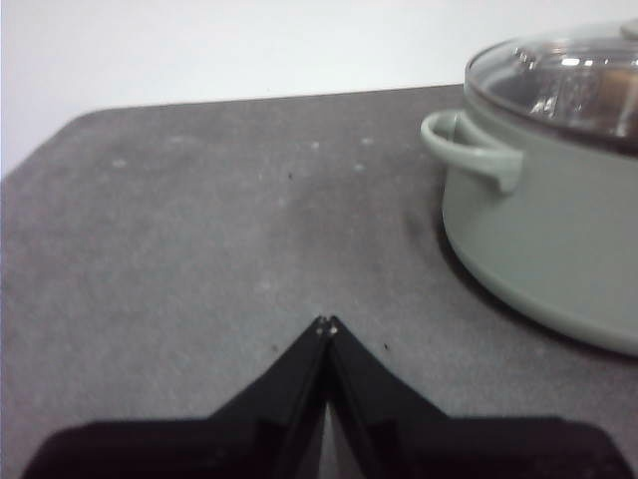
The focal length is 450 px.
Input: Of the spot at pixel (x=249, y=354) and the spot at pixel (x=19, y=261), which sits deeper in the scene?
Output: The spot at pixel (x=19, y=261).
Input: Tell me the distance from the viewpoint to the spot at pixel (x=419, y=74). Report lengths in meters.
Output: 0.716 m.
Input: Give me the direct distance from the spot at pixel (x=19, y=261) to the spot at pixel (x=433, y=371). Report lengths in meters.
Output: 0.355 m.
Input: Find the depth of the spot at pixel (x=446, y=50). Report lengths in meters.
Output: 0.694 m.
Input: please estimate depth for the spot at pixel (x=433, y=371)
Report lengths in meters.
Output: 0.275 m.
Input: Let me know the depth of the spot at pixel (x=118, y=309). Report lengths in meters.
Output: 0.336 m.
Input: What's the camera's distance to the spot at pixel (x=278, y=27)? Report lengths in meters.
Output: 0.664 m.
